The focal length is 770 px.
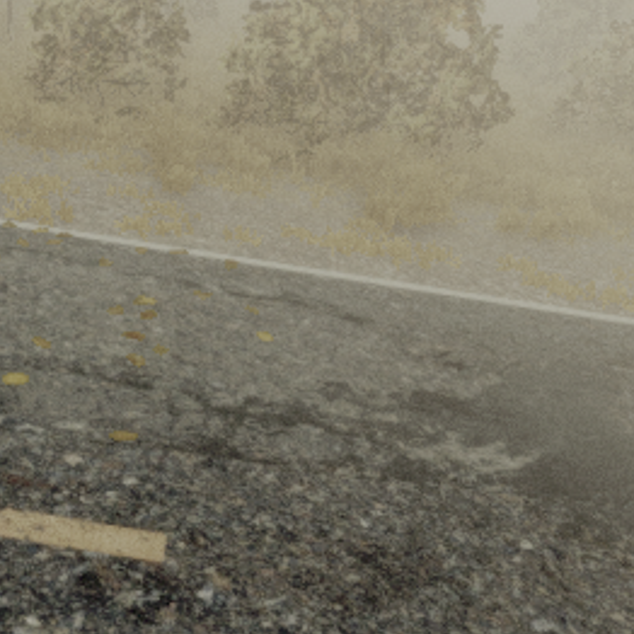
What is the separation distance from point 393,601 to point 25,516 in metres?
1.68

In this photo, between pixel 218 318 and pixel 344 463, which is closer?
pixel 344 463

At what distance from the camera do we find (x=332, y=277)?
22.5ft

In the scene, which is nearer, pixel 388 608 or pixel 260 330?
pixel 388 608

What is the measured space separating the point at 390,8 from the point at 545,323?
5945mm

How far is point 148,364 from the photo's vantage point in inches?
188

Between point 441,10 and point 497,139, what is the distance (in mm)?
3279

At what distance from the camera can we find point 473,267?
8.26 m

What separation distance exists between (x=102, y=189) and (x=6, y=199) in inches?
44.3

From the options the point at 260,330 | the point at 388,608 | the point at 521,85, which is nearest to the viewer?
the point at 388,608

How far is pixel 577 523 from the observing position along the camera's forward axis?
4.45m

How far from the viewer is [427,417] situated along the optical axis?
5030 mm

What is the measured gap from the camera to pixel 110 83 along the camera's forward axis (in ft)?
35.1

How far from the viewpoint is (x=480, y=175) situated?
35.9 ft

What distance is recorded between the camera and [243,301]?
19.6ft

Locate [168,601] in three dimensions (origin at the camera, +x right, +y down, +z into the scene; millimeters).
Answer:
(-636, 1187, 3234)

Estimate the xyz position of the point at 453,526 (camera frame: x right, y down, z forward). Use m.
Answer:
(0.64, 1.04, 4.16)

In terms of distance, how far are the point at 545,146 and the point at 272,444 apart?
8.65m

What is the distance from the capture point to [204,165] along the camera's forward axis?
948 centimetres

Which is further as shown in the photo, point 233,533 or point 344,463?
point 344,463

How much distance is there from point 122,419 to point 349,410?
1425mm

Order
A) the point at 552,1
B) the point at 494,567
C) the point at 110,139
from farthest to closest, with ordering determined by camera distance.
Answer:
the point at 552,1, the point at 110,139, the point at 494,567

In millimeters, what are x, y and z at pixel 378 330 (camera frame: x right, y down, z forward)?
(415, 89, 6036)
